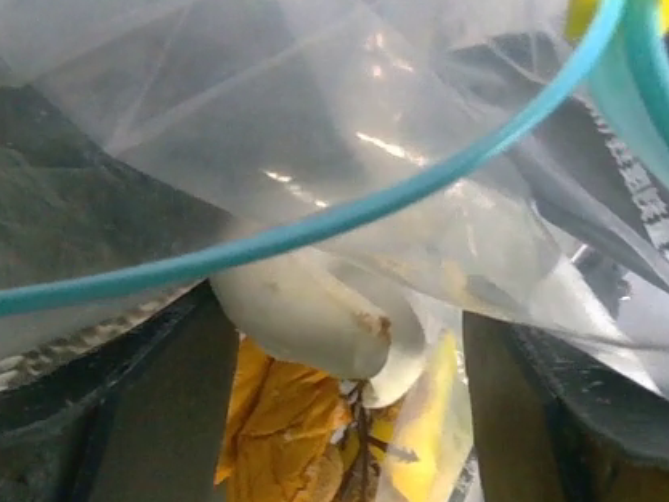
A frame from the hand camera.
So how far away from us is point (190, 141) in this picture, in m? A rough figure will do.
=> Roughly 0.13 metres from the viewpoint.
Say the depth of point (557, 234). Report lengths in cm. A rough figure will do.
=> The camera is 14 centimetres from point (557, 234).
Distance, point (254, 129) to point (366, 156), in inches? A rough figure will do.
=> About 1 inch.
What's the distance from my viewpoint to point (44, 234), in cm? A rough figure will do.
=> It's 15 centimetres away.
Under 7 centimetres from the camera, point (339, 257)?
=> nope
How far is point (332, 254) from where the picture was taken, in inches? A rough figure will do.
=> It's about 5 inches away.
